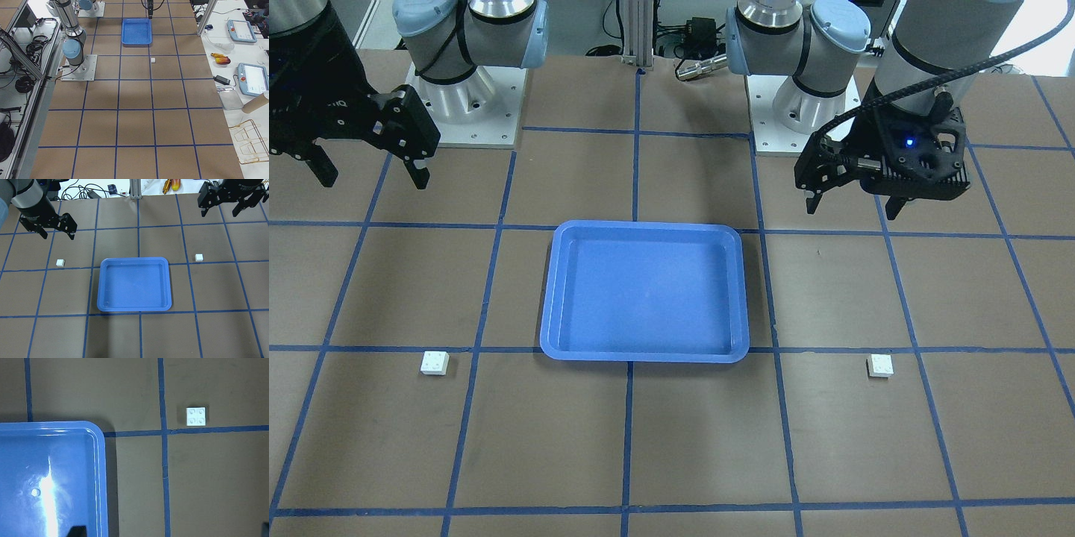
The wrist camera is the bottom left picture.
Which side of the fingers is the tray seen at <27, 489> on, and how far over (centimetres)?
Left 24.5 cm.

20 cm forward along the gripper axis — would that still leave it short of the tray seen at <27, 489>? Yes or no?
Yes.

